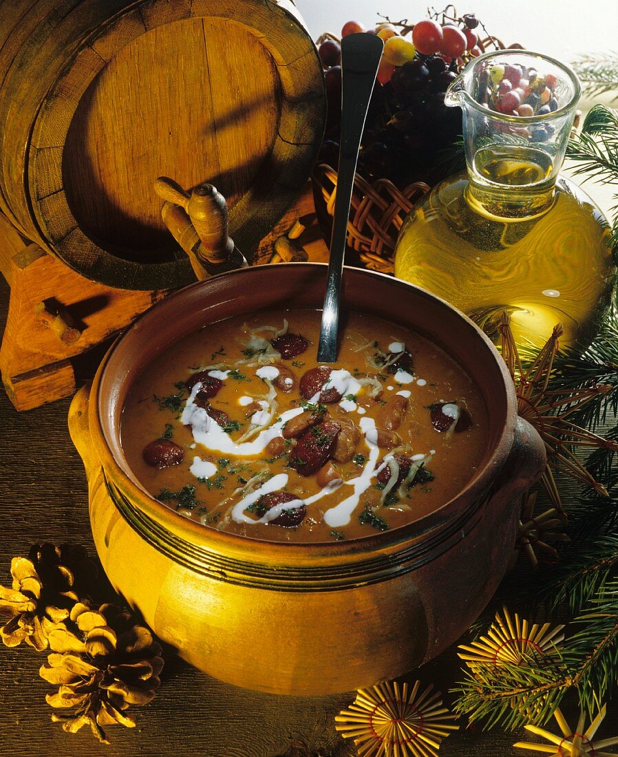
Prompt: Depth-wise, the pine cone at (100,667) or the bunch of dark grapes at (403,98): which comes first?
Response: The pine cone is in front.

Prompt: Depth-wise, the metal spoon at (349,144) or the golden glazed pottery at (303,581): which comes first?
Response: The golden glazed pottery is in front.

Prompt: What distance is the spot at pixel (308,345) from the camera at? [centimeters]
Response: The camera is 79.8 cm from the spot at pixel (308,345).

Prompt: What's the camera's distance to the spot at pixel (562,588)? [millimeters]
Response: Its depth is about 735 mm.

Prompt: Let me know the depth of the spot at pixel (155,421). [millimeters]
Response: Somewhere near 750 mm.

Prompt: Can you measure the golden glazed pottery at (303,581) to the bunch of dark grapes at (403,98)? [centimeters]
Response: Approximately 41.5 cm.

